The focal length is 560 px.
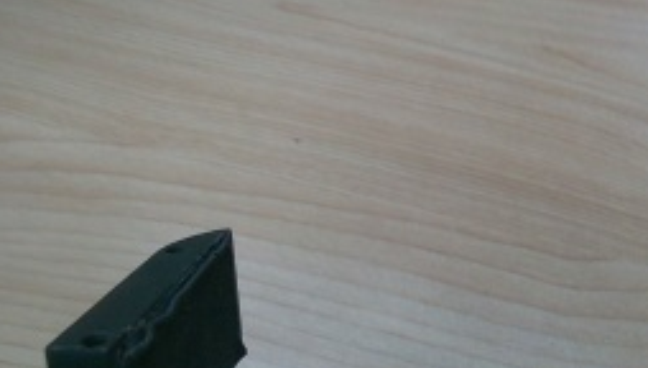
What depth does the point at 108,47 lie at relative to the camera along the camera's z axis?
0.799ft

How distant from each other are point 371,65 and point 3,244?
136 mm

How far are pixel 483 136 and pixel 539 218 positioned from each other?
3.8 centimetres

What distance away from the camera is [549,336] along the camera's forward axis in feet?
0.453

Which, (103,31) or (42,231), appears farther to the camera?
(103,31)

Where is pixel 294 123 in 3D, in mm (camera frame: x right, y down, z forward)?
(-9, -21, 202)

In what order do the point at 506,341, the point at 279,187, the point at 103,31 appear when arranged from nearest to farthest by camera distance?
the point at 506,341 < the point at 279,187 < the point at 103,31

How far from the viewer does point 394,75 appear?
0.698ft

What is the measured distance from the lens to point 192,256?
9.1cm

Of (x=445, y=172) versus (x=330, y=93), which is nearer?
(x=445, y=172)

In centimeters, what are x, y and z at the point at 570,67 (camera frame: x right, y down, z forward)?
(9.5, -4.5, 20.5)

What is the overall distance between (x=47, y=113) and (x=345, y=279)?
5.23 inches

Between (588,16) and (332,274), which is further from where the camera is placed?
(588,16)

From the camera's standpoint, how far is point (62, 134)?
0.212 meters

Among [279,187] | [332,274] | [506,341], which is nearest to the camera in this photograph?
[506,341]

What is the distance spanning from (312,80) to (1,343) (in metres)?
0.129

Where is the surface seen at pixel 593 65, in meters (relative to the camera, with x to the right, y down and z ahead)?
(0.104, -0.046, 0.204)

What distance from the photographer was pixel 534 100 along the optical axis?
0.641ft

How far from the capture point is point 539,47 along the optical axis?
21.4 cm

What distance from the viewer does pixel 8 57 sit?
246 millimetres

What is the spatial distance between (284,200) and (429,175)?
47 millimetres

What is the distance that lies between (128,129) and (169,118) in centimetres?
1.4

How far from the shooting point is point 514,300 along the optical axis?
146mm
